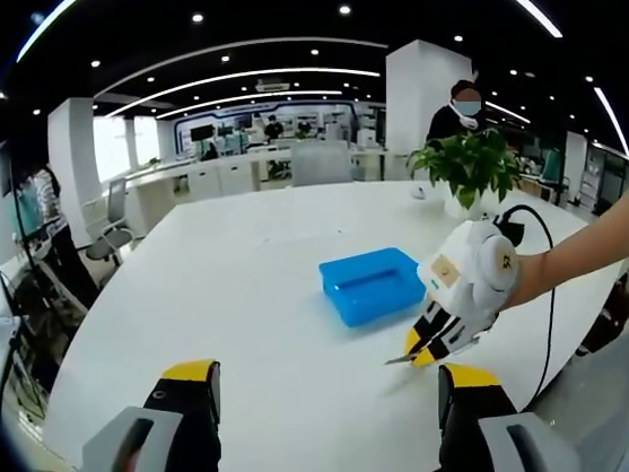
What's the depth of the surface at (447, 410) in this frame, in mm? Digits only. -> 62
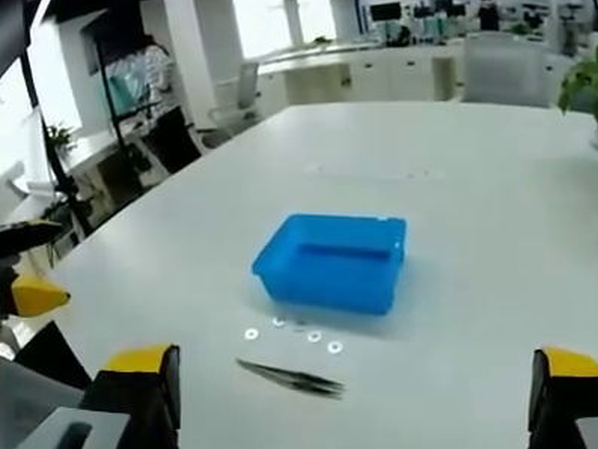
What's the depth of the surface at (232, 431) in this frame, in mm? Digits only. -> 259
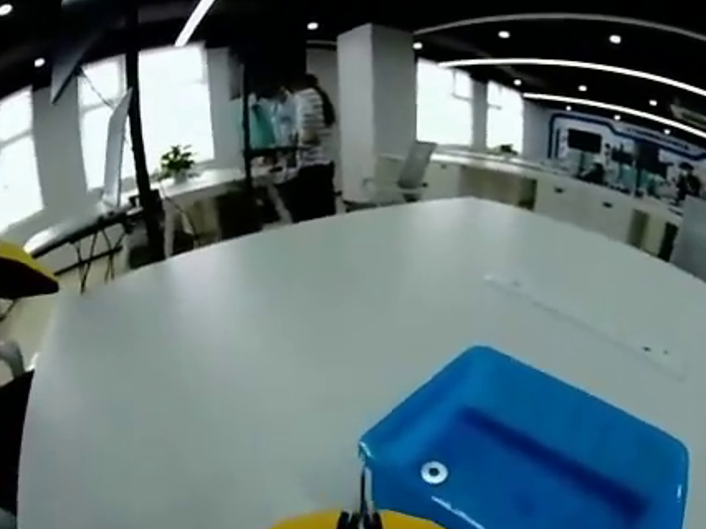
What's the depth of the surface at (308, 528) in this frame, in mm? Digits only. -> 72
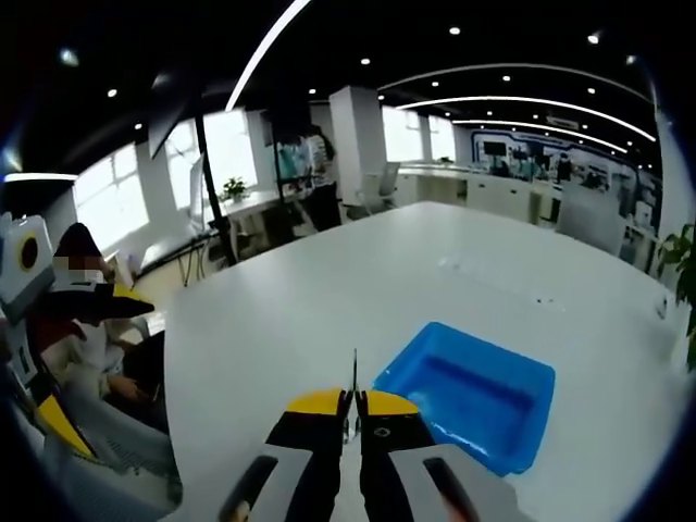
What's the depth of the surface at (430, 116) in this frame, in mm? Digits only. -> 4492
